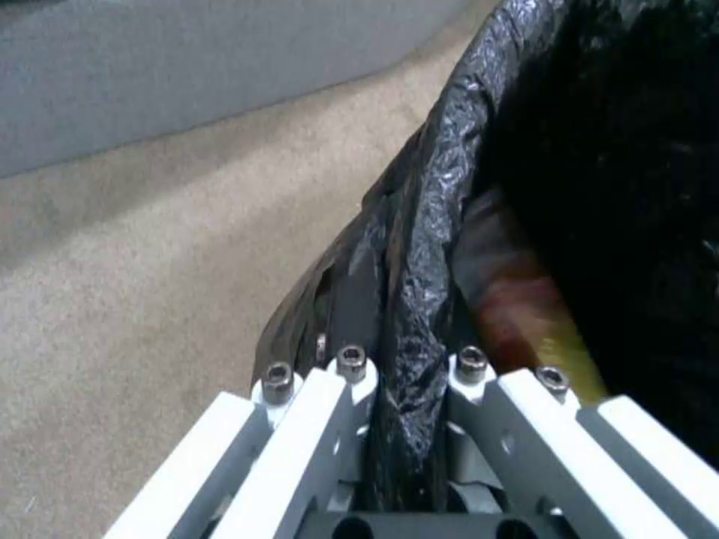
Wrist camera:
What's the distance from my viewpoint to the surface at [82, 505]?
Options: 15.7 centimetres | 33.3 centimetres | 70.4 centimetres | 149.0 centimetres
33.3 centimetres
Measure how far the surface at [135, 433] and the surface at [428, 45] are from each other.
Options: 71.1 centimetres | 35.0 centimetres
71.1 centimetres
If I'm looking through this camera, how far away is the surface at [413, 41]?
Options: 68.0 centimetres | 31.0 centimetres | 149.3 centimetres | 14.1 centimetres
68.0 centimetres
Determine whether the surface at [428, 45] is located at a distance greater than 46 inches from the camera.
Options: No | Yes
No
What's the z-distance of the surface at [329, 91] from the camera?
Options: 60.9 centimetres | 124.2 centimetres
60.9 centimetres
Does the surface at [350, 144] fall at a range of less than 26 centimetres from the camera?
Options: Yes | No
No
